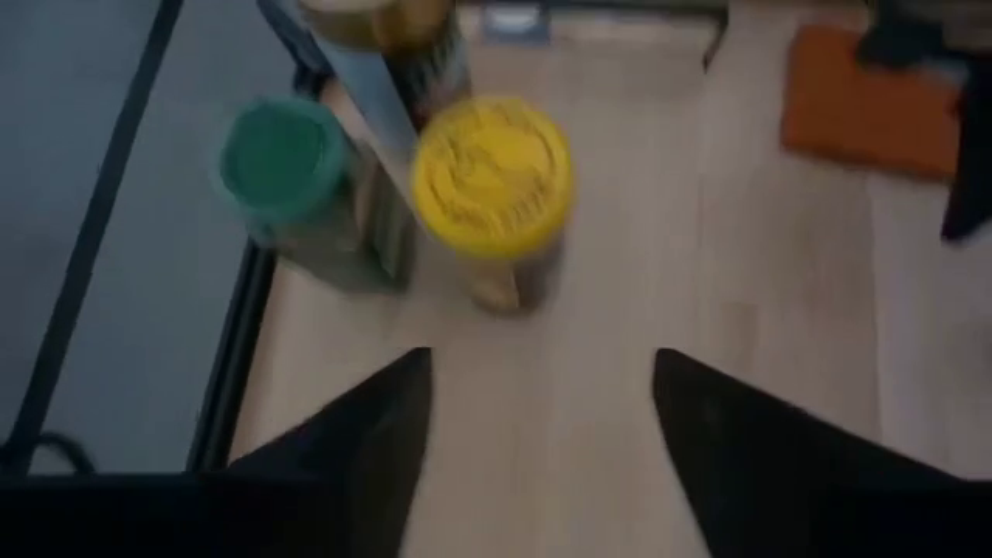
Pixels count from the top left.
Given the wrist camera frame, should the end effector be moved up or down to point directly at the yellow lid?
Answer: Up.
What is the lateral distance, with direction, from the gripper tips to the yellow lid?
Answer: Left: 1.3 centimetres.
distance camera the yellow lid
Answer: 19.1 centimetres.
